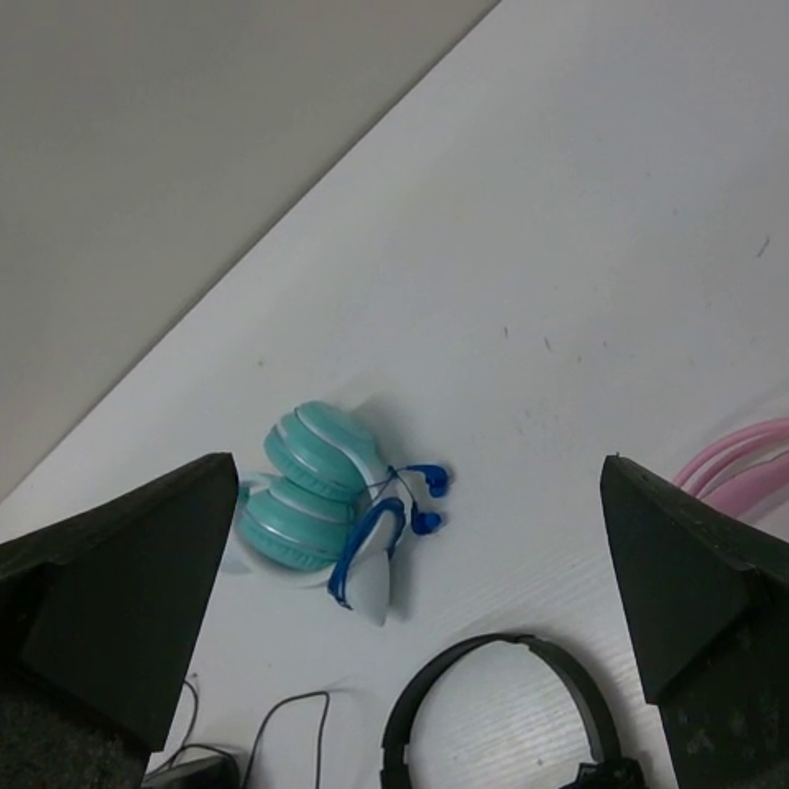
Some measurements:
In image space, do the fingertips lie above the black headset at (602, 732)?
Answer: Yes.
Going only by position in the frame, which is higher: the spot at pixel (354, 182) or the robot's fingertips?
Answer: The spot at pixel (354, 182).
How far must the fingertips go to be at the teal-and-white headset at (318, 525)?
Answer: ~329 mm.
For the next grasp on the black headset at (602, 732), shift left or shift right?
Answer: Right.
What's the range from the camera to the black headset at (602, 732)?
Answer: ~345 mm.
